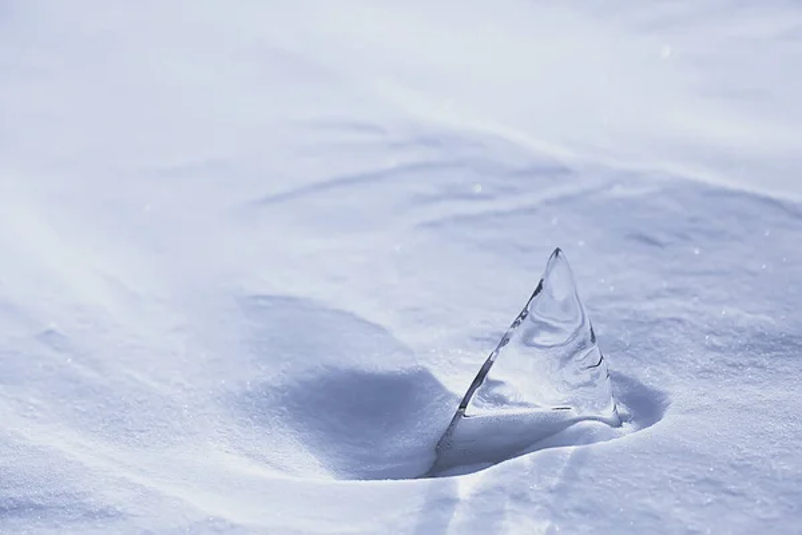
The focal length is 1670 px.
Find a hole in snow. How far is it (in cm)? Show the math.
Location: (403, 424)
Endpoints: (254, 424), (663, 412)
Size in the image = √((663 - 254)² + (424 - 412)²) = 409 px
True size ≈ 24.5 cm
Depth = focal length × true size / size in the image = 1670 × 24.5 / 409 = 100.0 cm
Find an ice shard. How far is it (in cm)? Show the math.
Location: (533, 380)
Endpoints: (437, 471), (584, 308)
Size in the image = √((584 - 437)² + (471 - 308)²) = 219 px
True size ≈ 12.8 cm
Depth = focal length × true size / size in the image = 1670 × 12.8 / 219 = 97.6 cm
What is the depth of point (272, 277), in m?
1.17
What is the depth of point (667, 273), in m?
1.14
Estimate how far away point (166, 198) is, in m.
1.28
